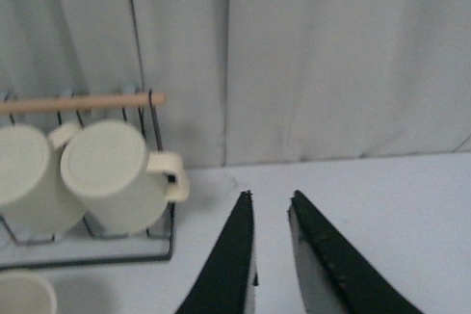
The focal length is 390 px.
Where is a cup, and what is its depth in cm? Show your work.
Position in the image: (111, 170)
Opposite edges: (86, 208), (148, 151)
Size in pixels = √((148 − 86)² + (208 − 151)²) = 84 px
Real size ≈ 7.6 cm
Distance = focal length × real size / size in pixels = 390 × 7.6 / 84 = 35.3 cm
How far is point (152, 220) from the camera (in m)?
0.39
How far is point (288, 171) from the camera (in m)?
0.54
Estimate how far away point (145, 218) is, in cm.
37.6
